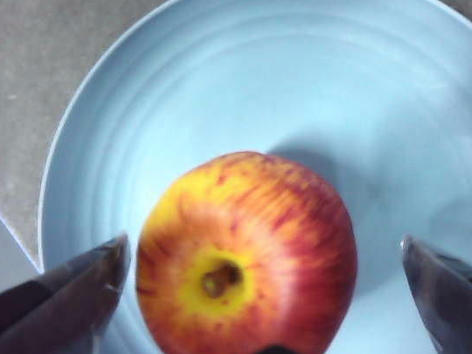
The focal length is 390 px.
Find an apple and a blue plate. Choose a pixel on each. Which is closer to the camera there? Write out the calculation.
Apple: at (247, 258), depth ≈ 10.3 cm
Blue plate: at (338, 70), depth ≈ 15.9 cm
Comparison: 10.3 < 15.9
Closer to the camera: apple
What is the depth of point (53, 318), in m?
0.090
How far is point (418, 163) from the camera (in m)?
0.155
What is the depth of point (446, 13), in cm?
13.6
